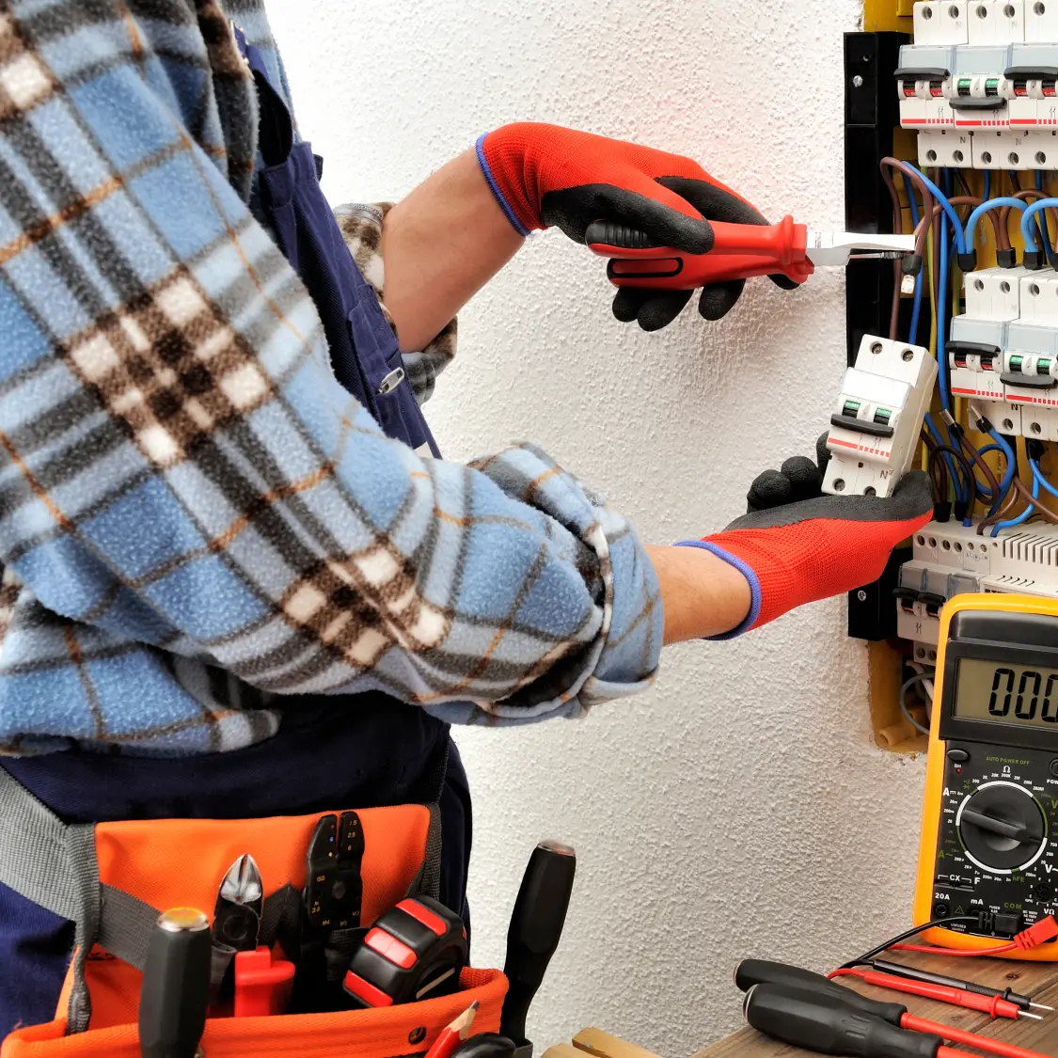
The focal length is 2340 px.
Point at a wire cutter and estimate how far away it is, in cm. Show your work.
Pixel: (731, 254)
Edges: (592, 251), (914, 245)
Size in pixels = √((914 − 592)² + (251 − 245)²) = 322 px
Real size ≈ 17.3 cm
Distance from the camera = focal length × real size ÷ size in pixels = 2340 × 17.3 ÷ 322 = 125.7 cm
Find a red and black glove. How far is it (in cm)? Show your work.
Pixel: (623, 197)
Edges: (481, 138), (789, 288)
Size in pixels = √((789 − 481)² + (288 − 138)²) = 343 px
Real size ≈ 18.7 cm
Distance from the camera = focal length × real size ÷ size in pixels = 2340 × 18.7 ÷ 343 = 127.6 cm
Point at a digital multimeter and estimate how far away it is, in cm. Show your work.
Pixel: (1012, 769)
Edges: (995, 944), (1029, 597)
Size in pixels = √((1029 − 995)² + (944 − 597)²) = 349 px
Real size ≈ 18.3 cm
Distance from the camera = focal length × real size ÷ size in pixels = 2340 × 18.3 ÷ 349 = 122.7 cm
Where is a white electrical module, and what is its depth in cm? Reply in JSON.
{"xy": [1051, 576], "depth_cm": 125.9}
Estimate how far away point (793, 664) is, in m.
1.39
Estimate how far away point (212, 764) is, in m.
1.05
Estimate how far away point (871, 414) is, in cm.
124.3
